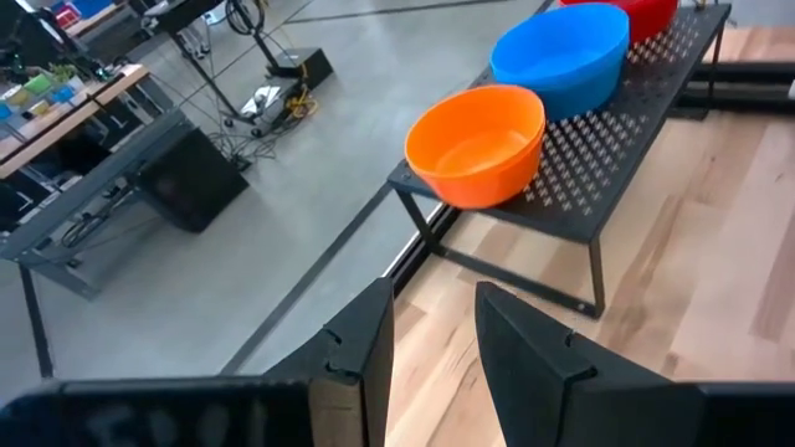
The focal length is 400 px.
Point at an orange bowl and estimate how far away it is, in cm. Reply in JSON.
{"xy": [478, 143], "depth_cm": 38.7}
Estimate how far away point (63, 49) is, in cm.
239.7
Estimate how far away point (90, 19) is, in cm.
338.7
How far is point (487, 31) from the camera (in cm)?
276.2
